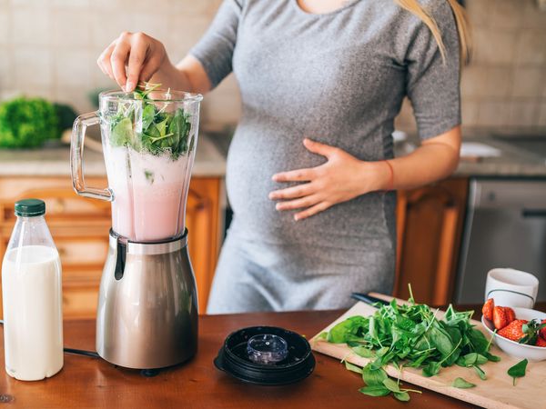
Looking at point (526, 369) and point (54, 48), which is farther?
point (54, 48)

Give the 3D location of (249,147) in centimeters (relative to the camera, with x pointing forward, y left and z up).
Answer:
(127, 4, 11)

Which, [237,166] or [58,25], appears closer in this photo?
[237,166]

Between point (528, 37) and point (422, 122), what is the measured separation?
1.71 m

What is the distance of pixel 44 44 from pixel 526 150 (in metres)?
1.76

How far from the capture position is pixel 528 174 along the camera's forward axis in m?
2.20

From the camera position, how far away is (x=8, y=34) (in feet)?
7.42

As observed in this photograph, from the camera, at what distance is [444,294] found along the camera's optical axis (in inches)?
91.6

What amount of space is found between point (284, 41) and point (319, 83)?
0.10 meters

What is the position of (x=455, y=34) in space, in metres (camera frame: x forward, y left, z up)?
(1.16, -0.32, 0.30)

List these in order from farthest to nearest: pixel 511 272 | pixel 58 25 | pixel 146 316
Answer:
1. pixel 58 25
2. pixel 511 272
3. pixel 146 316

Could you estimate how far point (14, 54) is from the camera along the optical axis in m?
2.29

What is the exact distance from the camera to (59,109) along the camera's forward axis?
6.98 ft

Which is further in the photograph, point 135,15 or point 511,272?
point 135,15

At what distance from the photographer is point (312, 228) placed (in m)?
1.26

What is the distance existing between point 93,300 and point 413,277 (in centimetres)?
109

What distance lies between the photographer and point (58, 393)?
0.83 meters

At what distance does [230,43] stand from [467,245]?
4.23 feet

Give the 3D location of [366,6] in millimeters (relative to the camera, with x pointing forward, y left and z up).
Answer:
(1182, -166, 353)

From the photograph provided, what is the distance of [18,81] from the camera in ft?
7.60

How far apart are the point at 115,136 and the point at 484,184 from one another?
1610mm

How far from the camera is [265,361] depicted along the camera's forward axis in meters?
0.89

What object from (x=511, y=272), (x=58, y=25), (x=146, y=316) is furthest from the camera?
(x=58, y=25)
